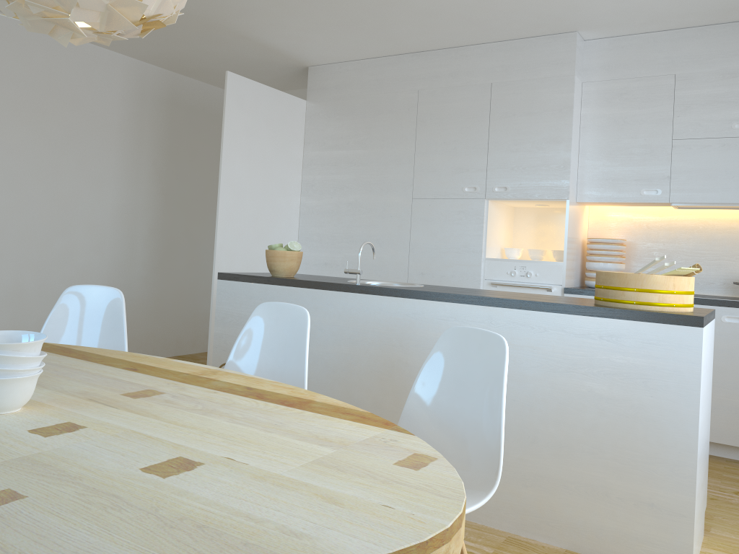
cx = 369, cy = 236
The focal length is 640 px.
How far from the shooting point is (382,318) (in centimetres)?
297

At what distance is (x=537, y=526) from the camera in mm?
2548

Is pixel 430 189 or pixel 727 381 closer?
pixel 727 381

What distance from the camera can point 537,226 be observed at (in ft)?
16.5

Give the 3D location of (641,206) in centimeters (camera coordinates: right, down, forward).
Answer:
(198, -22, 464)

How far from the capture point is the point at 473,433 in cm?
181

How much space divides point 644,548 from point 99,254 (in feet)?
15.2

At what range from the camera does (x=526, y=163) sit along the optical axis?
450cm

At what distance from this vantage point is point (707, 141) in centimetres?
409

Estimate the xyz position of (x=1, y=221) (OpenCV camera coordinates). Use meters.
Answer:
(-2.72, -0.12, 4.73)

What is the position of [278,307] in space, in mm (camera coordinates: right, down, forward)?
(-343, 268, 2416)

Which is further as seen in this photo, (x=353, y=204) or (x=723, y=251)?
(x=353, y=204)

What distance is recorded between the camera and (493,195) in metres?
4.62

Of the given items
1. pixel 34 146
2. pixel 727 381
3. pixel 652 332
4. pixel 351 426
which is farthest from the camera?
pixel 34 146

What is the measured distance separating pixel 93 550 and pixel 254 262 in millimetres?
4350

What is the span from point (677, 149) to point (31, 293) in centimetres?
480

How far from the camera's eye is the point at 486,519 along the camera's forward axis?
8.73ft

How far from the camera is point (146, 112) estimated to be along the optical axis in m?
5.79

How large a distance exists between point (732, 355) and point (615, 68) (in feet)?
6.63

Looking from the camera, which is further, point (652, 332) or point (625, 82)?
point (625, 82)

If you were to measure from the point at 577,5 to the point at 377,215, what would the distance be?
2115mm

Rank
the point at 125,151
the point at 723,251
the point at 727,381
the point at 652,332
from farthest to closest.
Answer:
the point at 125,151 > the point at 723,251 > the point at 727,381 > the point at 652,332

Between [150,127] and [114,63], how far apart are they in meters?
0.63
